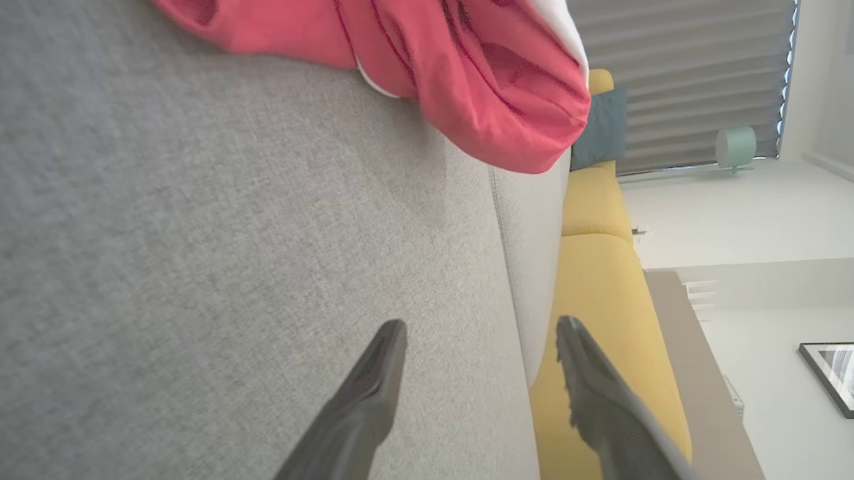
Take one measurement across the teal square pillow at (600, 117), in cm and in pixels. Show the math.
Physical span ~ 43.0 cm
Edges: (597, 161), (602, 93)
Apparent span = sqrt((602 - 597)**2 + (161 - 93)**2) = 68 px
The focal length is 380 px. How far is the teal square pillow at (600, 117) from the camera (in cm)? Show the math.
Depth = focal length * physical span / apparent span = 380 * 43.0 / 68 = 240.3 cm
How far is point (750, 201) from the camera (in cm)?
250.2
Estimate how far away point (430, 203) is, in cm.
23.4
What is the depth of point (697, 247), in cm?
206.3
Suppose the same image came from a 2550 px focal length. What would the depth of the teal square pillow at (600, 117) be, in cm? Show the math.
Depth = focal length * physical span / apparent span = 2550 * 43.0 / 68 = 1612.5 cm
